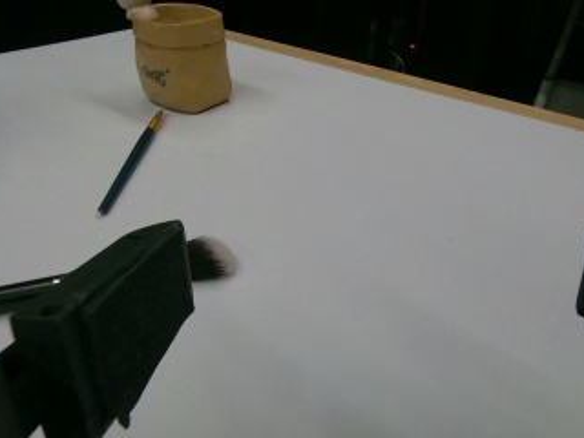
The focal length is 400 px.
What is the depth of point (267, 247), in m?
0.23
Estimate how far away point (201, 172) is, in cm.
28.3
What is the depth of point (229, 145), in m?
0.32
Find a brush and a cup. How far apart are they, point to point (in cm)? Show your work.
Brush: at (0, 300), depth ≈ 17.6 cm
Cup: at (183, 70), depth ≈ 33.5 cm
Offset in the image plane ≈ 16.3 cm
Depth offset = 33.5 - 17.6 = 15.9 cm
Distance = √(offset in the image plane² + depth offset²) = √(16.3² + 15.9²) = 22.8 cm
